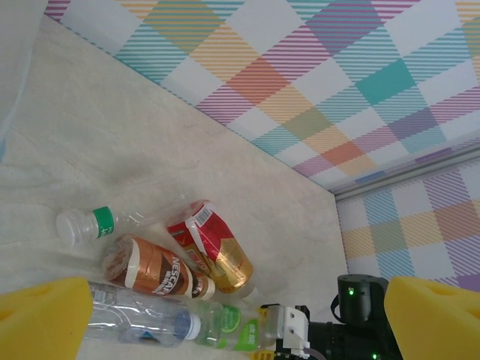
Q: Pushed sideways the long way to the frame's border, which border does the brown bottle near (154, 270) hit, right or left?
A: right
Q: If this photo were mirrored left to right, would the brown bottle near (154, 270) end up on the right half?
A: yes
